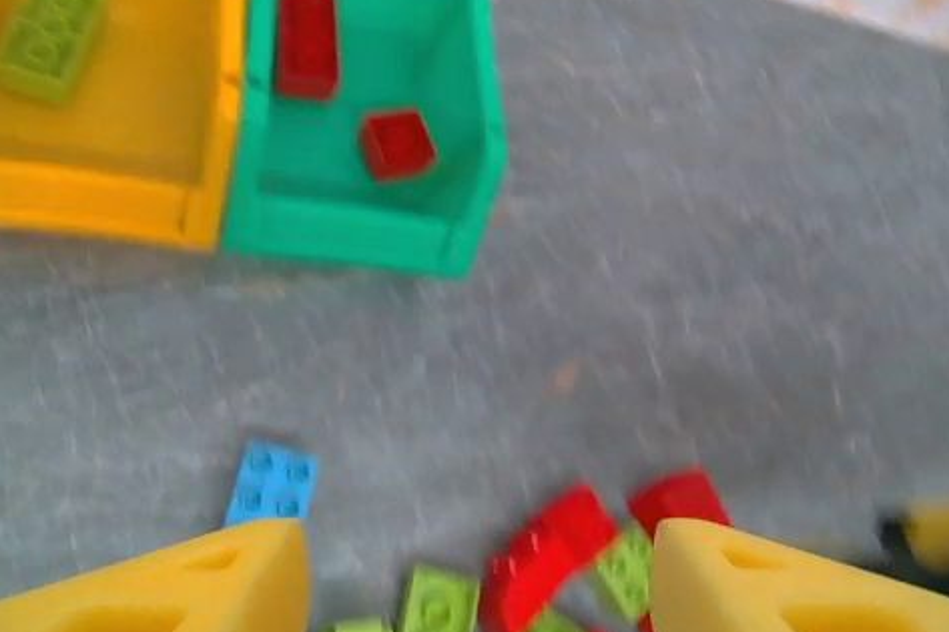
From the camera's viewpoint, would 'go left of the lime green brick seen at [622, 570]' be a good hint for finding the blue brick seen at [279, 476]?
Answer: yes
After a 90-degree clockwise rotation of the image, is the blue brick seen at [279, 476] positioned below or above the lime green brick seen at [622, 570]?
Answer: above
